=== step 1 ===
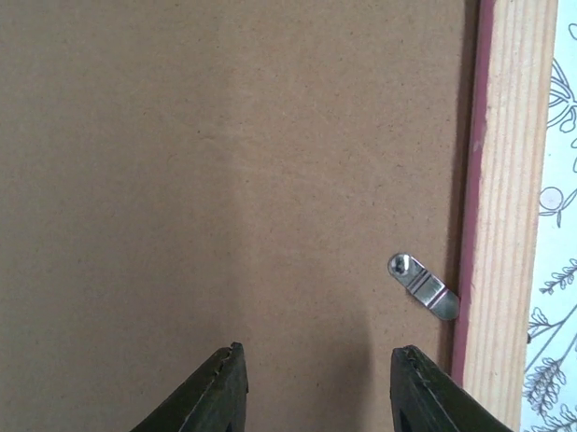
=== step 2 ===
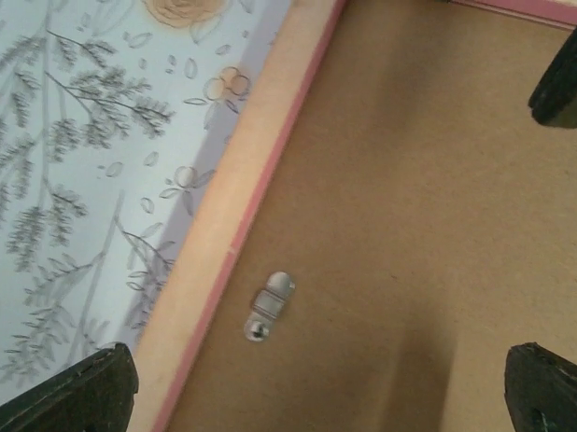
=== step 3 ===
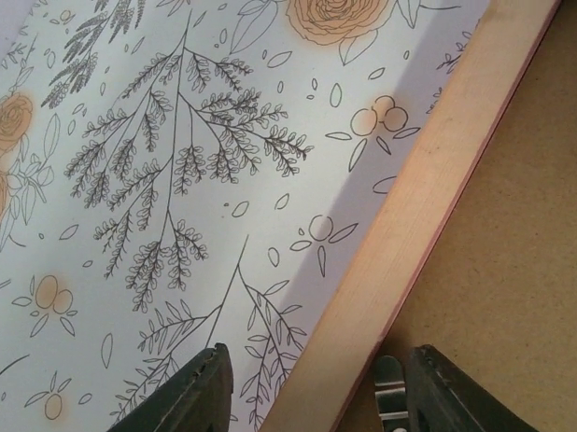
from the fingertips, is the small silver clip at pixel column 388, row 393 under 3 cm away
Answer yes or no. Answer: yes
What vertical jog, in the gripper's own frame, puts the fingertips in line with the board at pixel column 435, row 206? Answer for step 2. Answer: Nudge it 2.2 cm up.
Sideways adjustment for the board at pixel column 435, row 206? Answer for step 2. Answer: It's 3.7 cm to the right.
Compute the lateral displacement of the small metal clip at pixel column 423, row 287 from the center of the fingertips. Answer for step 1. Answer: Estimate: 2.9 cm to the right.
